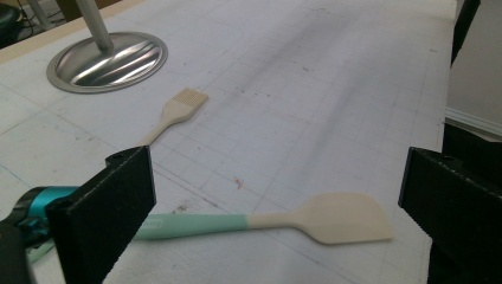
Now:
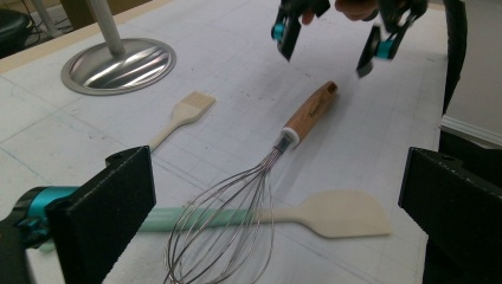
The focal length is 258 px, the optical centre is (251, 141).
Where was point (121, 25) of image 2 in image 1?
[110, 18]
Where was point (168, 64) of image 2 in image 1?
[159, 59]
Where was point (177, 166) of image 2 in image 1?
[167, 168]
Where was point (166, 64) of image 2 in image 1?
[157, 59]
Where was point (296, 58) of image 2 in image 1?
[293, 51]
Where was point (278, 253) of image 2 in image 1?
[274, 261]
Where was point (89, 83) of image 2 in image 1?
[76, 80]
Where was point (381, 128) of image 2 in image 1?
[382, 124]
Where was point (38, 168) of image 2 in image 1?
[21, 173]
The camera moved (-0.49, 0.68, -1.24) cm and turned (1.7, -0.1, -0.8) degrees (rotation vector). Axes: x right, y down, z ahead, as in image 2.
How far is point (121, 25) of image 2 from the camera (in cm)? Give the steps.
In image 1: (110, 18)
Lens distortion: small
With the camera's turn undone = (110, 18) rotated by (-1.7, 0.1, 0.8) degrees = (114, 25)
Shift in x = 114 - 121 = -7 px, too small to triangulate
Depth ≈ 44.1 cm
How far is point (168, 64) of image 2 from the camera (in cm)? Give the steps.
In image 1: (159, 59)
Lens distortion: small
With the camera's turn undone = (159, 59) rotated by (-1.7, 0.1, 0.8) degrees = (161, 66)
Shift in x = 161 - 168 = -7 px, too small to triangulate
Depth ≈ 35.2 cm
